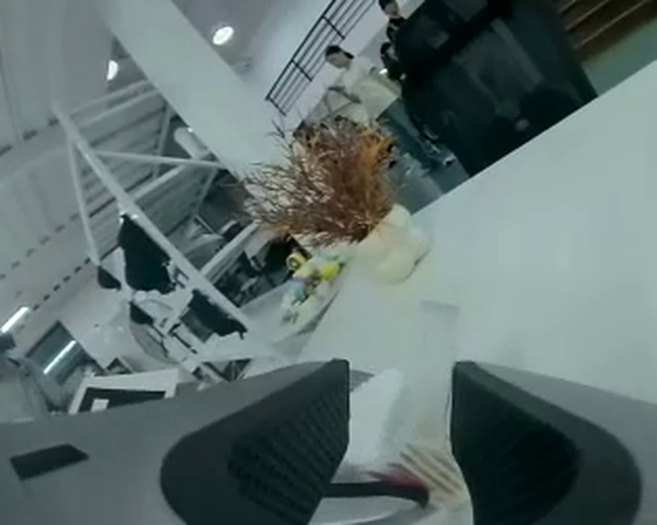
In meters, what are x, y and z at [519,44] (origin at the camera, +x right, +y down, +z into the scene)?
(0.452, -0.532, 0.559)

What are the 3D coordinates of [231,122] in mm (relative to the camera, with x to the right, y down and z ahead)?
(-424, -562, 1243)

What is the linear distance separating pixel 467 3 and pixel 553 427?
2.947 ft

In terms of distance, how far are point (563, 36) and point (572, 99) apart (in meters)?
0.16

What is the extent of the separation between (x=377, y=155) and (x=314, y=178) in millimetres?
78

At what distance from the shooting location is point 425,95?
0.78 metres

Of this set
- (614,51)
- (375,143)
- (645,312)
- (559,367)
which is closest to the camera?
(645,312)

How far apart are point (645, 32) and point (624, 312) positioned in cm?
250.1

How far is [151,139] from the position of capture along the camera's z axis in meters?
1.72

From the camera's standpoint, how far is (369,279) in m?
0.53

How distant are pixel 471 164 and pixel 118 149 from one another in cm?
172.3

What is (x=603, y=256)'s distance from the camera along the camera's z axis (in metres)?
0.18

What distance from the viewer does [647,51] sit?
3.086ft

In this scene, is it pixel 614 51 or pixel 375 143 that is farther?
pixel 614 51

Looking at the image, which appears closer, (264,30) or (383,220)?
(383,220)

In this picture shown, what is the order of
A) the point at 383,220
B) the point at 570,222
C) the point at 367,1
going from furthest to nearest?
the point at 367,1, the point at 383,220, the point at 570,222

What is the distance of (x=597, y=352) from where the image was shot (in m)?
0.15

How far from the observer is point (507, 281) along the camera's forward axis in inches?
10.21

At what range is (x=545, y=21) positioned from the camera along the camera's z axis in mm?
491

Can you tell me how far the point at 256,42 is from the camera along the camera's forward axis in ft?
20.76

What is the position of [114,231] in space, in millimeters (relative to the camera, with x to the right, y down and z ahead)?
(-1611, -179, 2253)

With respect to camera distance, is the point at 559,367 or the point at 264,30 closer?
the point at 559,367

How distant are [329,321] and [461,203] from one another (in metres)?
0.29
